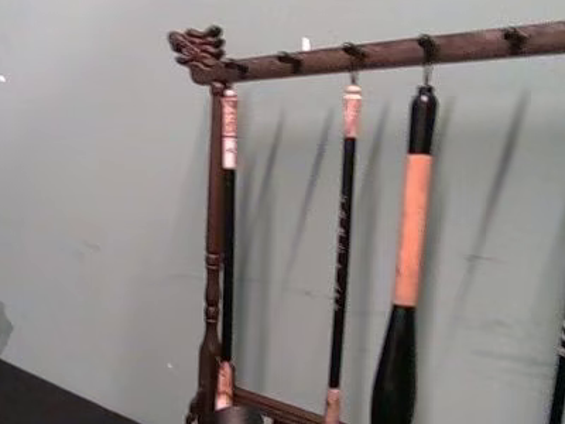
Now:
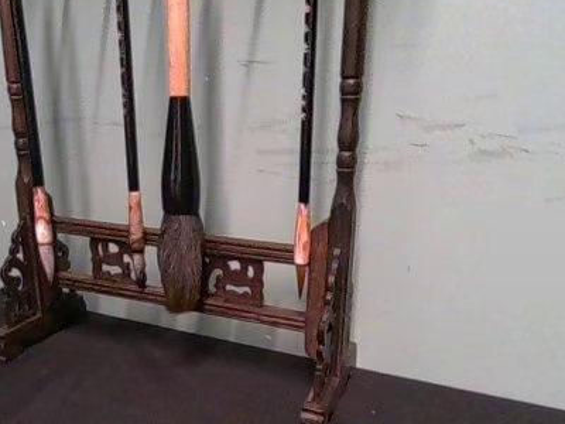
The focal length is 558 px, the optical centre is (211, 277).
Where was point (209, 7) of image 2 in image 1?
[430, 195]
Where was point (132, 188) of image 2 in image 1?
[332, 385]
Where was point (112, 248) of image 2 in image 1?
out of view
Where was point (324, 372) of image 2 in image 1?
out of view
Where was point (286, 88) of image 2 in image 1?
[517, 290]
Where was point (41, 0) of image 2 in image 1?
[243, 166]
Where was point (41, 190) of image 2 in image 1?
[228, 364]
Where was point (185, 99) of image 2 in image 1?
[411, 309]
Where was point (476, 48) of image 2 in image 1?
out of view
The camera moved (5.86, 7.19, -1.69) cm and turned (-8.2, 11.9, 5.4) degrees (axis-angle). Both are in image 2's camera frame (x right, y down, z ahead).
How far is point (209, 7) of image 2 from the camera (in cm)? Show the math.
Match in image 1: (430, 195)
Lens distortion: small
With the camera's turn undone = (430, 195) rotated by (8.2, -11.9, -5.4) degrees = (298, 103)
Parallax in y = 103 - 7 = 96 px
Pixels from centre = 103 - 277 = -174 px
Depth = (focal length * move down - pixels from centre * move ahead) / parallax = (558 * 7.19 - (-174) * (-1.69)) / 96 = (4012.02 - 294.06) / 96 = 3717.96 / 96 = 38.7 cm
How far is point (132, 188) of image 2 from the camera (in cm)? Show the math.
Match in image 1: (332, 385)
Lens distortion: small
With the camera's turn undone = (332, 385) rotated by (8.2, -11.9, -5.4) degrees = (219, 296)
Parallax in y = 296 - 188 = 108 px
Pixels from centre = 296 - 277 = 19 px
Depth = (focal length * move down - pixels from centre * move ahead) / parallax = (558 * 7.19 - 19 * (-1.69)) / 108 = (4012.02 - (-32.11)) / 108 = 4044.13 / 108 = 37.4 cm
